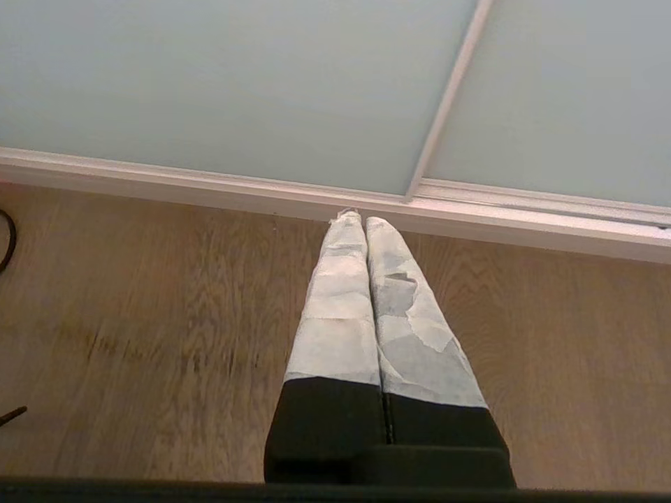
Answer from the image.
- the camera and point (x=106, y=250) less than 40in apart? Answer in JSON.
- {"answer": true}
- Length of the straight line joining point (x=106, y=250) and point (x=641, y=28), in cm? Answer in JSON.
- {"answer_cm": 78.2}
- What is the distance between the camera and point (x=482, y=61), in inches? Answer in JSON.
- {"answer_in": 19.5}
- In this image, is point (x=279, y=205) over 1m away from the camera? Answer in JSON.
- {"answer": false}
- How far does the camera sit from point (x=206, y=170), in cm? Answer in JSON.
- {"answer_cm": 74.4}
